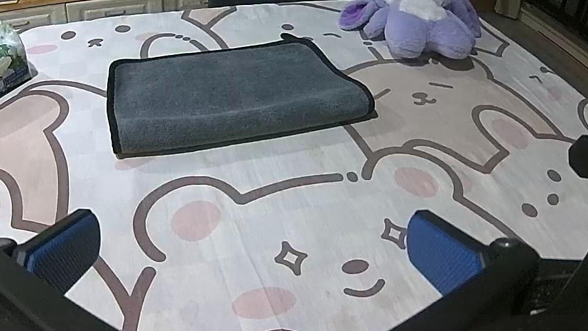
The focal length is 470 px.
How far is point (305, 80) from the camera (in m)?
0.597
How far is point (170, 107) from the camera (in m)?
0.533
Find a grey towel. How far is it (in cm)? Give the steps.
Pixel: (186, 102)
Endpoints: (108, 112), (350, 78)
Size in the image = √((350 - 108)² + (112 - 78)²) = 244 px
Actual size ≈ 30.2 cm
Depth = focal length · actual size / size in the image = 470 · 30.2 / 244 = 58.2 cm
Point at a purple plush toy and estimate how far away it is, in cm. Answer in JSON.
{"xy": [411, 9], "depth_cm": 68.6}
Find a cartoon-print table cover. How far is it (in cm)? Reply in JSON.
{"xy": [270, 240], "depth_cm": 40.0}
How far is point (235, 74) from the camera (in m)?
0.607
